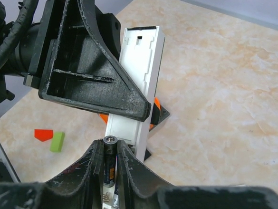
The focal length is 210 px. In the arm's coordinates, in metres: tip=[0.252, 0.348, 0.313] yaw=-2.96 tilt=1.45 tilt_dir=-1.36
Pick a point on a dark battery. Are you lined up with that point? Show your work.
Dark battery: pixel (109, 164)
Going straight down, the gripper lands at: (109, 144)
Gap right in the image ≈ 0.000 m
Gap up in the image ≈ -0.014 m
Image right, in the arm's axes = (cos(yaw), sin(yaw)) = (cos(-2.96), sin(-2.96)) = (-0.984, -0.181)
Image up, in the arm's axes = (-sin(yaw), cos(yaw)) = (0.181, -0.984)
Move = gap right · image right + gap up · image up = 0.000 · (-0.984, -0.181) + (-0.014) · (0.181, -0.984) = (-0.003, 0.014) m
New position = tip + move = (0.252, 0.348) + (-0.003, 0.014) = (0.249, 0.362) m
Distance to move = √((-0.003)² + 0.014²) = 0.014 m
Lined up (within 0.02 m)? 0.014 < 0.02, so yes
